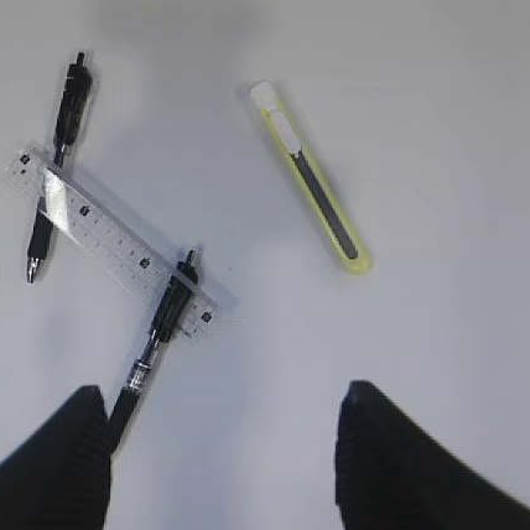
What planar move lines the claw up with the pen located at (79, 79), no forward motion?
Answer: Left 79 millimetres, up 27 millimetres
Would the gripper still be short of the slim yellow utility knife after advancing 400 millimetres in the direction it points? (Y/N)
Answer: N
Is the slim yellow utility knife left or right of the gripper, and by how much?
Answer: Right 52 millimetres
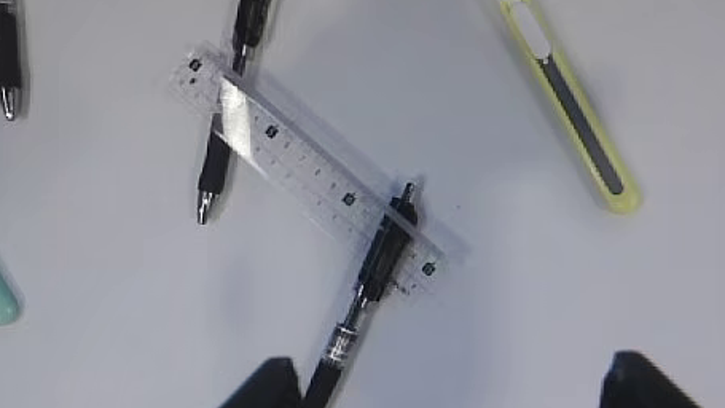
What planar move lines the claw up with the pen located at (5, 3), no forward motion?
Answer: Left 213 millimetres, up 6 millimetres
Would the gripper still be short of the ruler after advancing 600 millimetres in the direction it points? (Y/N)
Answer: N
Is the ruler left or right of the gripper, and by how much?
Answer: Left 76 millimetres
